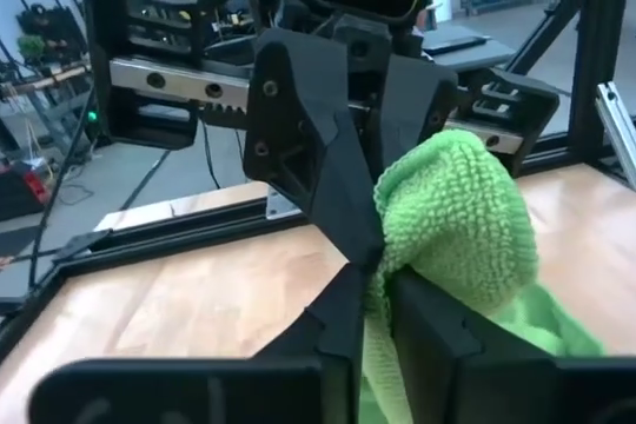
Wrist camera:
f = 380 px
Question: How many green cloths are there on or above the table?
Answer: There is one green cloth.

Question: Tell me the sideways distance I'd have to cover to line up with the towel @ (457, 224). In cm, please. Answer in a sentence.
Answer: The lateral offset of the towel @ (457, 224) from the gripper fingertips is 1.6 cm to the right.

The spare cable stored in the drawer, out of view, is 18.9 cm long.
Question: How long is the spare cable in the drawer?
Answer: 18.9 cm

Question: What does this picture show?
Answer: Black robot grippers hold a fuzzy green cloth above a light wooden tabletop, with a cluttered workspace in the background.

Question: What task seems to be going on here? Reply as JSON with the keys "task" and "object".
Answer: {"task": "handling a cloth with two grippers, perhaps to fold it or pass it over", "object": "green cloth"}

